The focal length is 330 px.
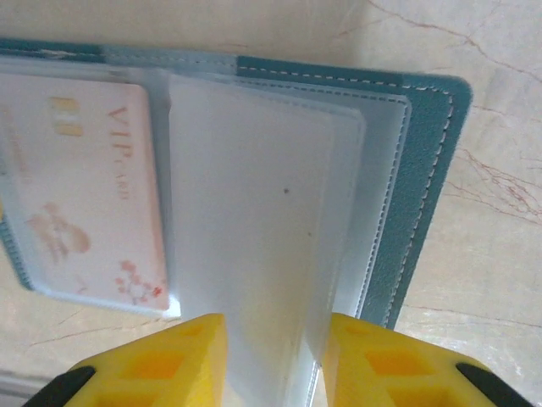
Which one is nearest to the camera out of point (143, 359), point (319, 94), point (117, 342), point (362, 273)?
point (143, 359)

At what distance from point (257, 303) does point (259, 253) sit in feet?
0.06

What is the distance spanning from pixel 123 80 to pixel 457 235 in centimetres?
11.7

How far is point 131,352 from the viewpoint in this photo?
0.07 metres

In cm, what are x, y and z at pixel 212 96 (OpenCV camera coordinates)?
(-1.5, -2.9, 9.0)

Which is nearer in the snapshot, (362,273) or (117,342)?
(362,273)

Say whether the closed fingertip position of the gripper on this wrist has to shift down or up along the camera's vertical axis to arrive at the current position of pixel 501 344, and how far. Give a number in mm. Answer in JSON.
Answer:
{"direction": "down", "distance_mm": 20}

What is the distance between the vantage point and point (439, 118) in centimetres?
9.3

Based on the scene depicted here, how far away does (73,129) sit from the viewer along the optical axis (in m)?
0.10

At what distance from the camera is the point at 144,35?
0.315ft

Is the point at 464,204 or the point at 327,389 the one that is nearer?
the point at 327,389

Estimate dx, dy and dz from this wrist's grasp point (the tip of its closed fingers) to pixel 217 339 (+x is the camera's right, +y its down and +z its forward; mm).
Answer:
(-14, -2, -12)

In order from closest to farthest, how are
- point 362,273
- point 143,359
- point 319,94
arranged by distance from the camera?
point 143,359 < point 319,94 < point 362,273

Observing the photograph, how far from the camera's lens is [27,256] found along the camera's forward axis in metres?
0.13

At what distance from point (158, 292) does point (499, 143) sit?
125mm

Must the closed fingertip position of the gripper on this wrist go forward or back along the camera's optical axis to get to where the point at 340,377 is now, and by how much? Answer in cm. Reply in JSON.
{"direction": "back", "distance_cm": 2.3}

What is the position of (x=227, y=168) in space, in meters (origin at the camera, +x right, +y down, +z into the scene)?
(-0.011, -0.010, 0.095)

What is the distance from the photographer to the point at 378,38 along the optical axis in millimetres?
88

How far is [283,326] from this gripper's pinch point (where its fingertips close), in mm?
13

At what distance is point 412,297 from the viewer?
0.411 ft

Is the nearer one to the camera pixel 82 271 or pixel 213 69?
pixel 213 69

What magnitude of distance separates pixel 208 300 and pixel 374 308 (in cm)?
6.3

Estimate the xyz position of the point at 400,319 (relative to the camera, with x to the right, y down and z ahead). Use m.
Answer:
(0.053, 0.045, 0.131)

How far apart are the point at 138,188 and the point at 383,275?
3.55 inches

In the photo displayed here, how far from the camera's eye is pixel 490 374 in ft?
0.20

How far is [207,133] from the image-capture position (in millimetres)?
94
